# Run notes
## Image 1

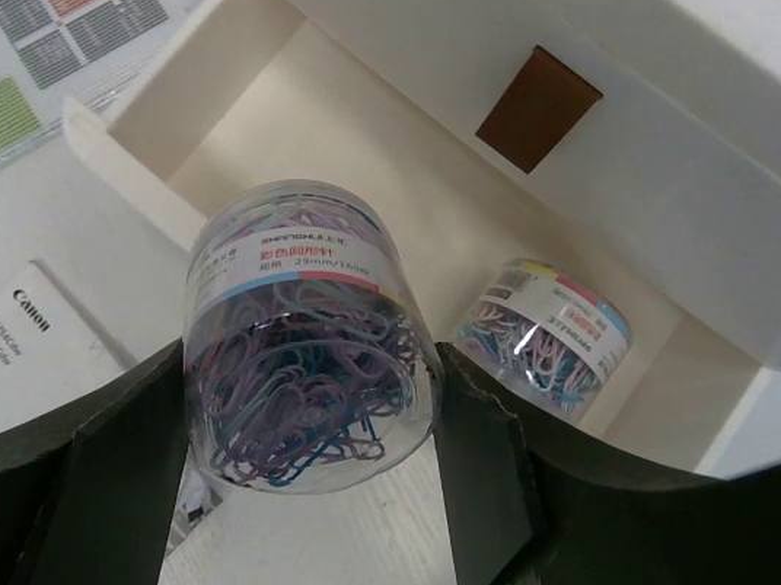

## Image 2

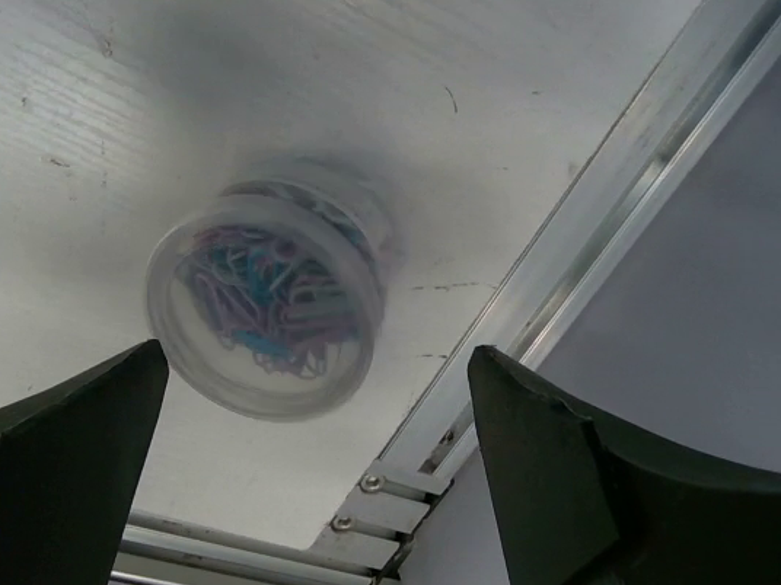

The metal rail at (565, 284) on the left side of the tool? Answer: no
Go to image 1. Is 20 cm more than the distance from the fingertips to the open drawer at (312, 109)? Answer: yes
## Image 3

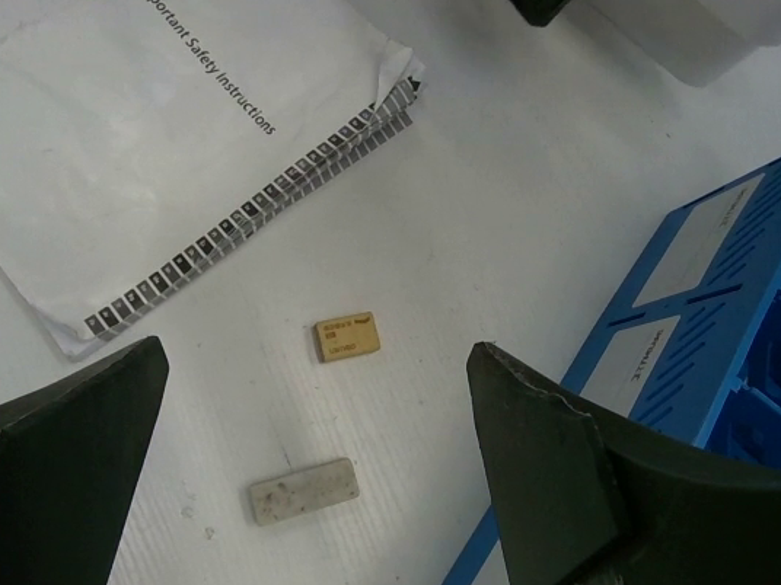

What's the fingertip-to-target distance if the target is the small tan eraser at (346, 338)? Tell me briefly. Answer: Measured at the fingertips, my distance to the small tan eraser at (346, 338) is 16.4 cm.
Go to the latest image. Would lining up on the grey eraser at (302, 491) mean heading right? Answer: no
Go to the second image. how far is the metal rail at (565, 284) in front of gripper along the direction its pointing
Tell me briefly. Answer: The gripper's remaining advance to be level with the metal rail at (565, 284) is 6.6 cm.
